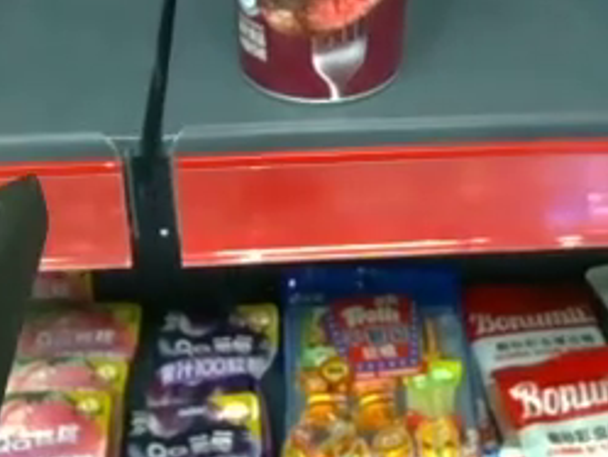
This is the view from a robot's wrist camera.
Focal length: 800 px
Which is nearest the camera out of the surface at (560, 270) and the surface at (32, 404)?
The surface at (32, 404).
What distance is the surface at (194, 343) from the camera at?
70.5 centimetres.
Estimate, in the real 3D scene, the distance from the surface at (199, 42) to the surface at (421, 353).
41.2 centimetres.
Find the depth of the surface at (225, 140).
28.5 centimetres.
The surface at (421, 353) nearer to the lens than the surface at (199, 42)? Return a boolean.
False
What's the range from the camera to the surface at (240, 10)?
29.5 centimetres.
dist the surface at (225, 140) to the surface at (32, 404)?
43.4 centimetres.
